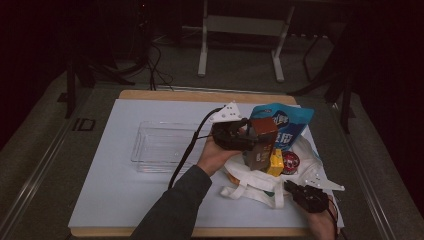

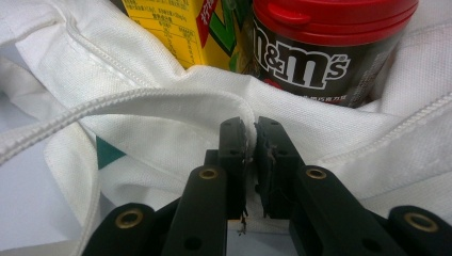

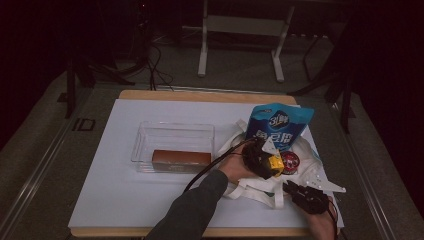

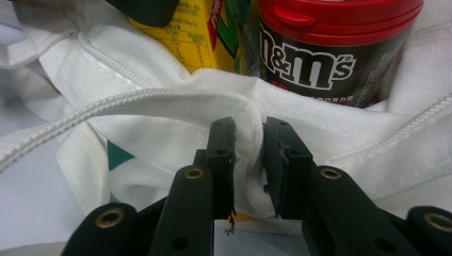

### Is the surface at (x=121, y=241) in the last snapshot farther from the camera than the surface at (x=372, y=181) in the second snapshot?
No.

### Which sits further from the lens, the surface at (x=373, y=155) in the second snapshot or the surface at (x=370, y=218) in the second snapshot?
The surface at (x=373, y=155) in the second snapshot.

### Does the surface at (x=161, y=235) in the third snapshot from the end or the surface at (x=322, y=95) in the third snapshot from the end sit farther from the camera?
The surface at (x=322, y=95) in the third snapshot from the end.

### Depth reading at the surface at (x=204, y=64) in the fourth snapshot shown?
0.109 metres.

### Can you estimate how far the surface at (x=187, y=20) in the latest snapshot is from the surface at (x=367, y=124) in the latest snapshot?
0.082 metres.

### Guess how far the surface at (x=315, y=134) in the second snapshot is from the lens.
0.098 metres.

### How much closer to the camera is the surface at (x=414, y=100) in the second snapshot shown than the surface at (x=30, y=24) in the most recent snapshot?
0.026 metres.

